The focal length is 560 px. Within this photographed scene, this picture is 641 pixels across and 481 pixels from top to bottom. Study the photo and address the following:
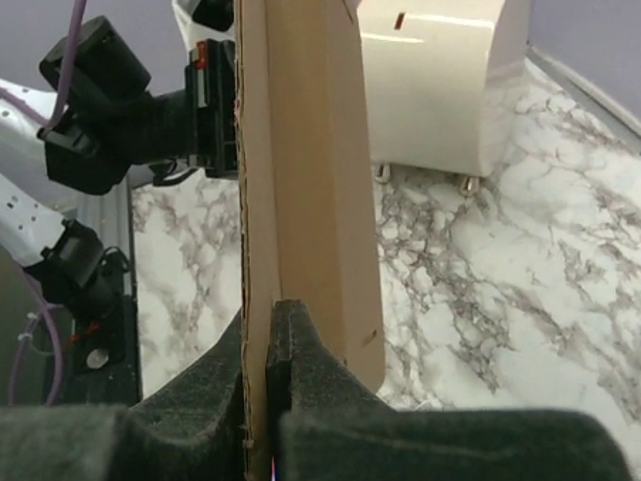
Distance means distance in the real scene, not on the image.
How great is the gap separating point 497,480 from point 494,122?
0.70 metres

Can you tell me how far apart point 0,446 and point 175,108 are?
0.42 meters

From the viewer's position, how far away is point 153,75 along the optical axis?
2.818ft

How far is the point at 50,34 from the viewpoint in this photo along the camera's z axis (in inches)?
30.52

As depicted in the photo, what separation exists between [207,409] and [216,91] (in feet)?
1.20

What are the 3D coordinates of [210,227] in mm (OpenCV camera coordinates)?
(-166, -19, 837)

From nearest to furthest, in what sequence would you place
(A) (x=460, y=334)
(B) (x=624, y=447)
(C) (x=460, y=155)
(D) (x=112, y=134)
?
(D) (x=112, y=134) → (B) (x=624, y=447) → (A) (x=460, y=334) → (C) (x=460, y=155)

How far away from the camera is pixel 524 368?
58.6 cm

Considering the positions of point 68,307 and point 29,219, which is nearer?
point 29,219

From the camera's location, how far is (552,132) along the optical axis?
0.81m

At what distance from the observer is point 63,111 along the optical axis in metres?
0.45

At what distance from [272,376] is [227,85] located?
0.35 metres

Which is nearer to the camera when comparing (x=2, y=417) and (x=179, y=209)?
(x=2, y=417)

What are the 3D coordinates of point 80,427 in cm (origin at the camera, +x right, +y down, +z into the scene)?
(-1.5, 1.1, 3.3)

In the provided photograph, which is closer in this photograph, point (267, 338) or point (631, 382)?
point (267, 338)

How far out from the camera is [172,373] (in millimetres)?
677

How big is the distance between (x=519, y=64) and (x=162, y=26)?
510 mm

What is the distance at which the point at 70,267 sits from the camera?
0.66 metres

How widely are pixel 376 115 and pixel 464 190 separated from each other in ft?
0.56

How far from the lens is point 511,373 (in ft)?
1.92

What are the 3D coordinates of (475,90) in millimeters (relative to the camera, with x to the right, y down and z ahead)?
(167, -162, 605)

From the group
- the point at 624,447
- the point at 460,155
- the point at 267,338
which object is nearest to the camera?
the point at 267,338

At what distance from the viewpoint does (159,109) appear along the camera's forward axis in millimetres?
437
